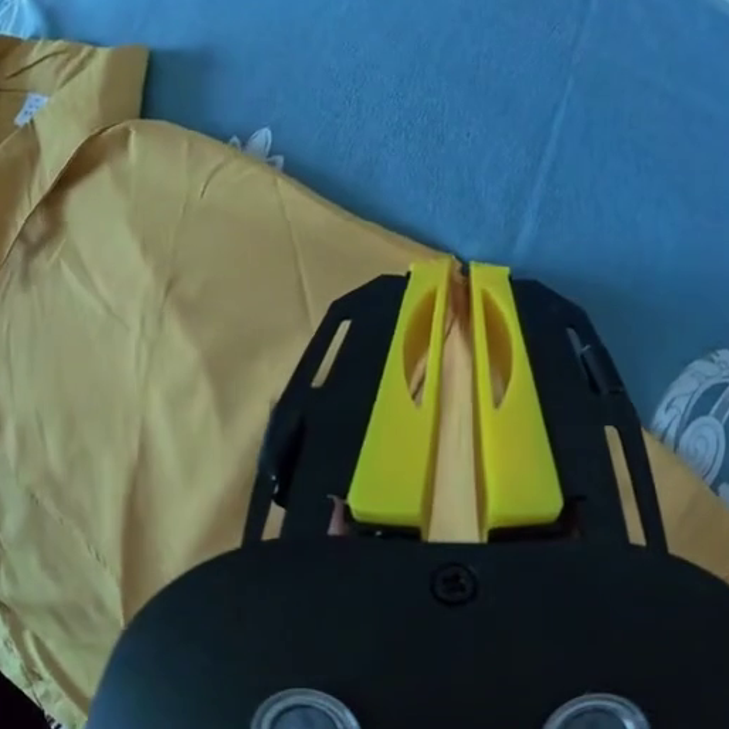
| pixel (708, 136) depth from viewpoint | 12.8 cm |
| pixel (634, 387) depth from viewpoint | 15.5 cm |
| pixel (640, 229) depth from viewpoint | 14.3 cm |
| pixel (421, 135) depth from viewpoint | 15.1 cm |
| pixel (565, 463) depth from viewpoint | 6.5 cm |
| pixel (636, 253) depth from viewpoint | 14.5 cm |
